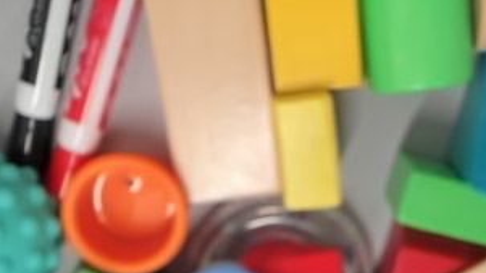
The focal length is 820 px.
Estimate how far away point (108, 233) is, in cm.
36.1
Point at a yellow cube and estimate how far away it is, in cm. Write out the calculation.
Location: (312, 13)
Opposite edges: (270, 39), (358, 31)
Size in pixels = sqrt((358 - 270)**2 + (39 - 31)**2) = 88 px
Actual size ~ 3.4 cm
Depth = focal length * actual size / size in pixels = 820 * 3.4 / 88 = 31.7 cm
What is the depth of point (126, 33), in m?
0.332
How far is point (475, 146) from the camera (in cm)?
31.8
